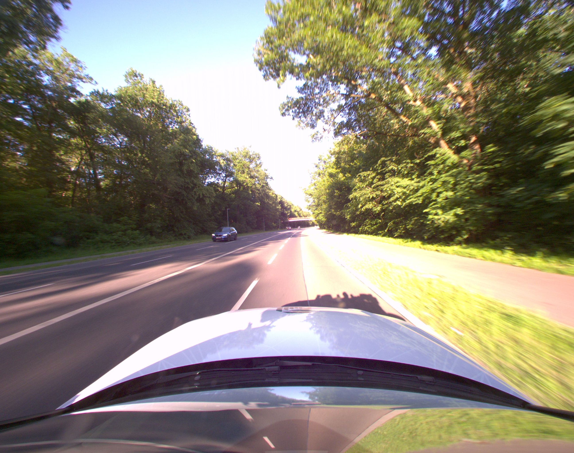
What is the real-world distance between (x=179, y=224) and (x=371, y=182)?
24.3 metres

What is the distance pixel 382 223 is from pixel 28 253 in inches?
1018

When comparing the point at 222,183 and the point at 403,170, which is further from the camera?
the point at 222,183

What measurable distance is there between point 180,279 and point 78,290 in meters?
2.33

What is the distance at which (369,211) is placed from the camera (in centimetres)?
2190

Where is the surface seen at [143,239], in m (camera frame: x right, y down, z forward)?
(-14.10, 1.36, 20.55)

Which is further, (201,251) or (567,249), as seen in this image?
(201,251)

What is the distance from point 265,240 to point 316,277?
17.3 meters

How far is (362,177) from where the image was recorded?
19226 millimetres

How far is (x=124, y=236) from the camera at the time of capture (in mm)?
19441

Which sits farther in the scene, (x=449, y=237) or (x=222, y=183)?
(x=222, y=183)

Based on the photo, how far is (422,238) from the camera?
1421 cm

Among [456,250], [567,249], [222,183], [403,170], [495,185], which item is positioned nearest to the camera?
[567,249]

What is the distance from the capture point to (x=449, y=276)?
6.01 m

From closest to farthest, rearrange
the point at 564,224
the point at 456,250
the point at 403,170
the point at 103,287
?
the point at 103,287 < the point at 564,224 < the point at 456,250 < the point at 403,170

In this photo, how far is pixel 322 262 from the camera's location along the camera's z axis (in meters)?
9.16

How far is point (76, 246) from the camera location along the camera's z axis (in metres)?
17.3

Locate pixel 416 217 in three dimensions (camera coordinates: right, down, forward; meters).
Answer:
(8.56, -0.54, 14.69)

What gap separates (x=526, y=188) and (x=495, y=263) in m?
2.81

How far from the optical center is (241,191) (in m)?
47.2

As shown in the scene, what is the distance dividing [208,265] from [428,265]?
8203 mm

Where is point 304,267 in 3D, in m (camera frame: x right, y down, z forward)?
(0.48, 1.55, 7.85)

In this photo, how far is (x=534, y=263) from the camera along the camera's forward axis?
21.4ft
